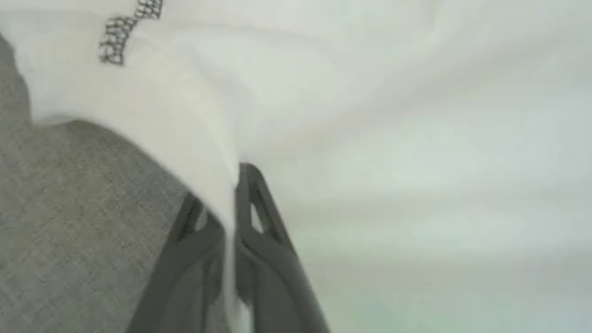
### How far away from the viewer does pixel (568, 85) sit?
0.132 m.

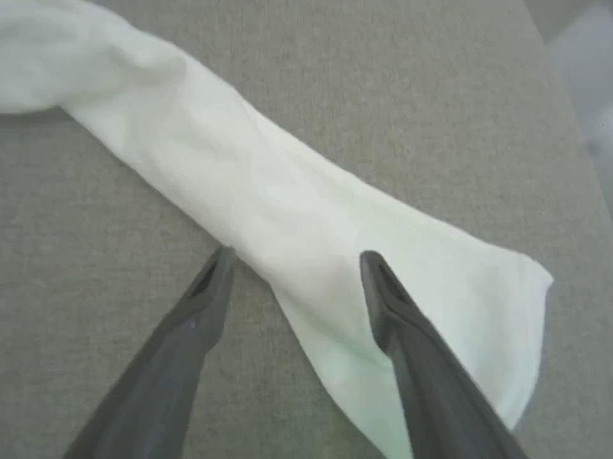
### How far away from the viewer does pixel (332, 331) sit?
0.123 m.

